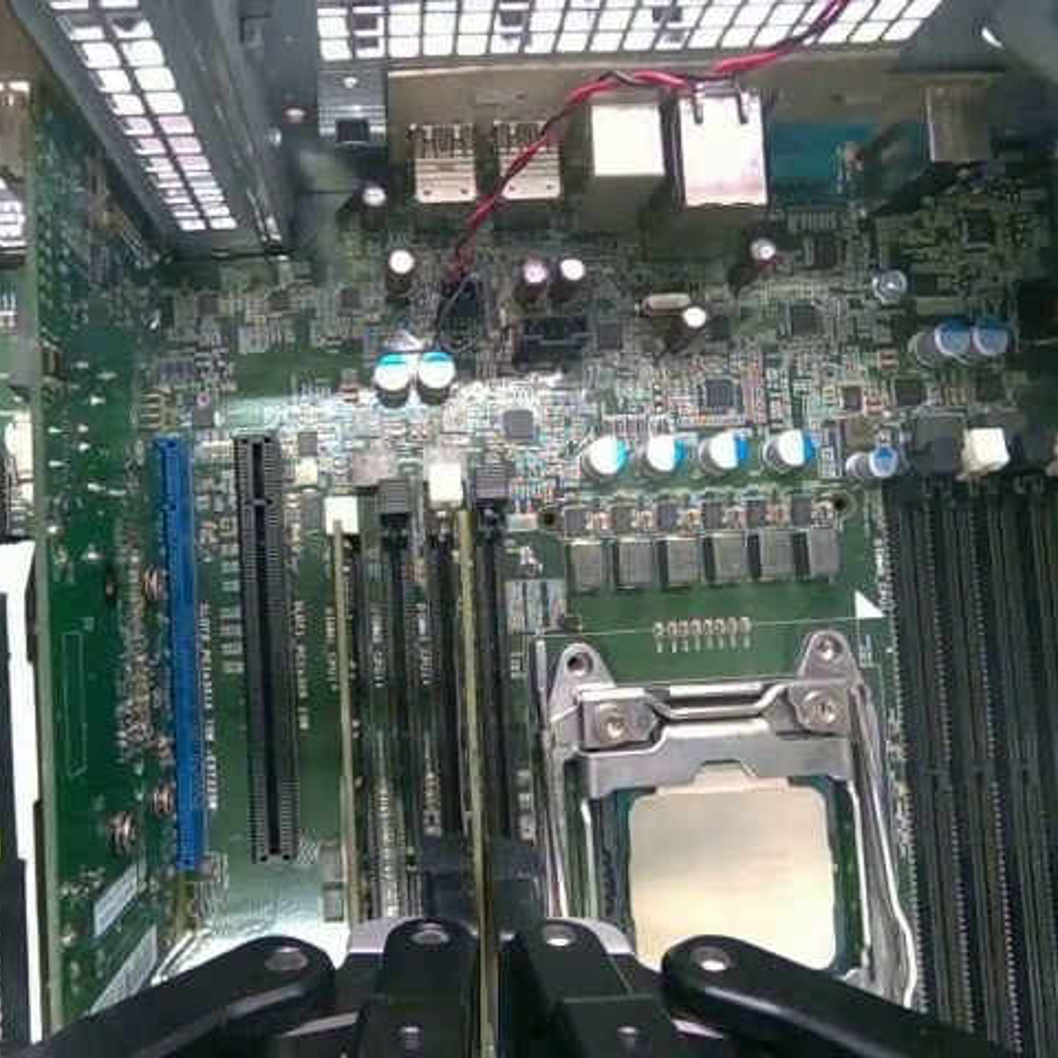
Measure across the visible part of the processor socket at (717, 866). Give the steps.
Actual span ≈ 4.4 cm
Opposite edges: (629, 866), (834, 866)
Apparent span = 834 − 629 = 205 px
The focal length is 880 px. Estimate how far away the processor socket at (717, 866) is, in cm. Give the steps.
Distance from the camera = focal length × actual span ÷ apparent span = 880 × 4.4 ÷ 205 = 18.9 cm
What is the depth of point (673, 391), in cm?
19.6
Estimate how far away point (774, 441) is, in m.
0.189
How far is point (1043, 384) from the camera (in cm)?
19.9
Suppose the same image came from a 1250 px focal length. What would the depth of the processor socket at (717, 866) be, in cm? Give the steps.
Distance from the camera = focal length × actual span ÷ apparent span = 1250 × 4.4 ÷ 205 = 26.8 cm
